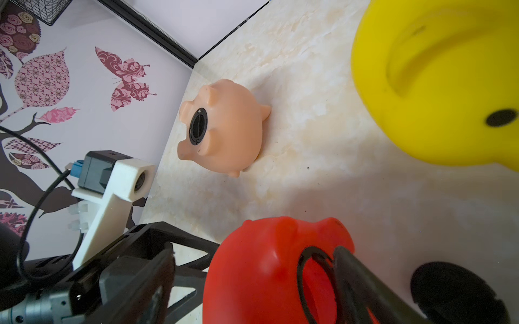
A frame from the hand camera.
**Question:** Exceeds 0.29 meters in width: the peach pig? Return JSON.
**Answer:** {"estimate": false}

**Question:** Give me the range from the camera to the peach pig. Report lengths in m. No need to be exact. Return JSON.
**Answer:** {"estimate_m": 0.20}

